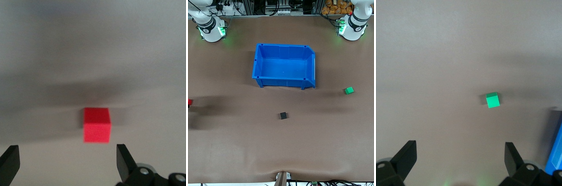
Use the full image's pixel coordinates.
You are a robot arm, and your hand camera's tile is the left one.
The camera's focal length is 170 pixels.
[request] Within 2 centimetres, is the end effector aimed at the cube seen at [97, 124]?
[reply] no
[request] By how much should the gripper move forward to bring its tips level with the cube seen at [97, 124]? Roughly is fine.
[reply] 2 inches
